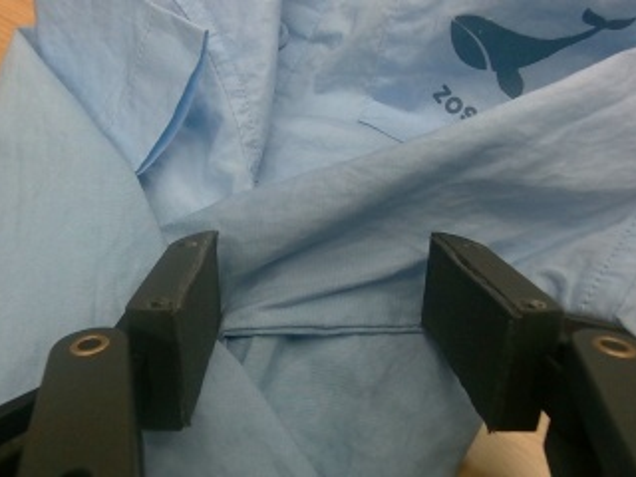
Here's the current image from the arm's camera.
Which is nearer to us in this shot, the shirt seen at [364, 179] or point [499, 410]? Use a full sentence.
Looking at the shirt seen at [364, 179] and point [499, 410], what sits nearer the lens is point [499, 410].

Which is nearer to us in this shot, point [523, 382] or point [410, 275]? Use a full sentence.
Looking at point [523, 382] and point [410, 275], what sits nearer the lens is point [523, 382].

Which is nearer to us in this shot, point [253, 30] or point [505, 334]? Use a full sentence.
Looking at point [253, 30] and point [505, 334], what sits nearer the lens is point [505, 334].

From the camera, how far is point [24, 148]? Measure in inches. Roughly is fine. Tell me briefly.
The depth of point [24, 148] is 4 inches.

